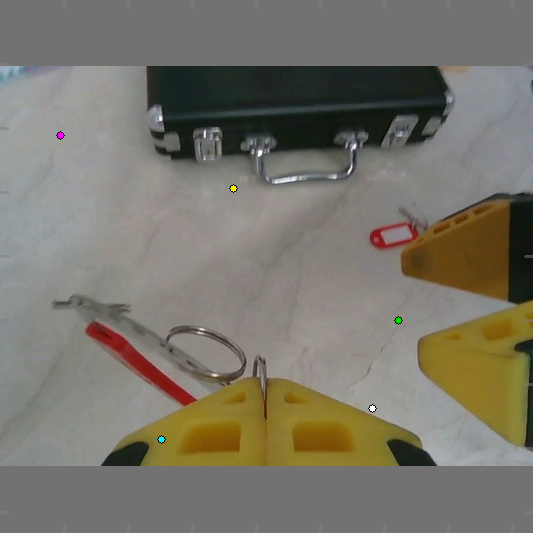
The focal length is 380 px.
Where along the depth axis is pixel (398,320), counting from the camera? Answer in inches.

13.3 in, roughly.

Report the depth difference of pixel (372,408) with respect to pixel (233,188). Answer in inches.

Looks like -3.0 in.

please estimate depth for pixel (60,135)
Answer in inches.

15.5 in from the camera.

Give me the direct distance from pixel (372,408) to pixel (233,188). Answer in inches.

Just about 9.4 in.

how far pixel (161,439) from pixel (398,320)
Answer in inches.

Looks like 12.0 in.

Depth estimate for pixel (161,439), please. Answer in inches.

2.5 in from the camera.

